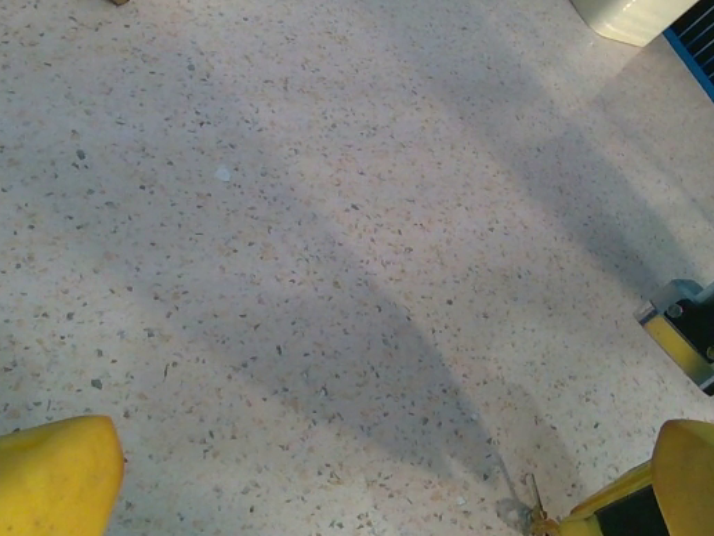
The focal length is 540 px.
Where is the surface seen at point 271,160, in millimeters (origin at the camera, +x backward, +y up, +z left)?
(-289, 58, 46)

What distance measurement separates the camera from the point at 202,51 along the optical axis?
30.4 centimetres

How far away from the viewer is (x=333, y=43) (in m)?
0.36

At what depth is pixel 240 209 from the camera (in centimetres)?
26.6

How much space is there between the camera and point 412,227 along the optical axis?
1.024 ft

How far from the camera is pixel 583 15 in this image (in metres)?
0.57

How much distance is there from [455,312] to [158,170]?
16.9 centimetres

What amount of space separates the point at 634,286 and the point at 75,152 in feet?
1.19

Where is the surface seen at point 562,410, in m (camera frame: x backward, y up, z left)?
(-0.297, -0.080, -0.115)

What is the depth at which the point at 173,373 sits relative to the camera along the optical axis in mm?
217

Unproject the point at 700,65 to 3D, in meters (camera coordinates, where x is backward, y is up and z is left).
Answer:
(-0.704, 0.277, -0.471)

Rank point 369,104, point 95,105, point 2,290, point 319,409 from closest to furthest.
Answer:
1. point 2,290
2. point 319,409
3. point 95,105
4. point 369,104

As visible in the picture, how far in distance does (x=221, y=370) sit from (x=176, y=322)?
0.03 m

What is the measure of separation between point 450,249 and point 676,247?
23.9 centimetres

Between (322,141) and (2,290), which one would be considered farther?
(322,141)

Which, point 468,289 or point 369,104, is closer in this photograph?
point 468,289

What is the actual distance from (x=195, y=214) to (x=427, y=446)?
153 millimetres

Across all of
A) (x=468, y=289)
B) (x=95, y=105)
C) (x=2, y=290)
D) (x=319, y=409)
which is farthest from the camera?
(x=468, y=289)

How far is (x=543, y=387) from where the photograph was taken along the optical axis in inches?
11.76

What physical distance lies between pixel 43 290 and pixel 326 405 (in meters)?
0.12

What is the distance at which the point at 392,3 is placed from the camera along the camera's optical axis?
1.368 feet

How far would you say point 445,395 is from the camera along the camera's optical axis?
10.55 inches

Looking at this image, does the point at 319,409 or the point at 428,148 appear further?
the point at 428,148
